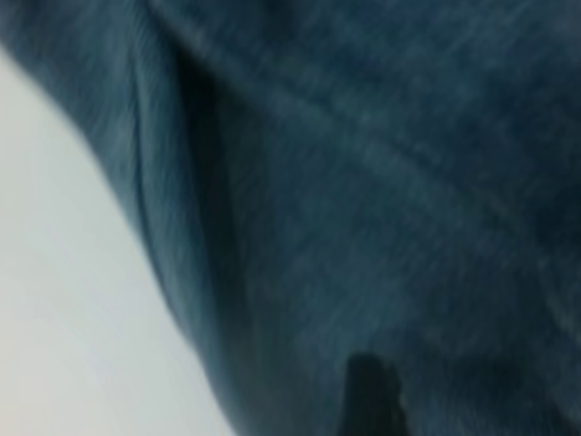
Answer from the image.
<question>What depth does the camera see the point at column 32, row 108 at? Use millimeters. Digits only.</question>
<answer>171</answer>
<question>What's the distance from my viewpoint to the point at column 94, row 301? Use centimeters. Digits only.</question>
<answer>17.1</answer>
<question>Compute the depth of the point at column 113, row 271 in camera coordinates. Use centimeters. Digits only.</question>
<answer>17.1</answer>
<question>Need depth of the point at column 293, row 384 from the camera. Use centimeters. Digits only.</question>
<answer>16.3</answer>
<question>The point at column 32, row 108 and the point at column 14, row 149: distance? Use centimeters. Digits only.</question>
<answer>1.0</answer>
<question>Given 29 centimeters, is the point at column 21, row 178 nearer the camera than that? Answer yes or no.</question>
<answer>yes</answer>
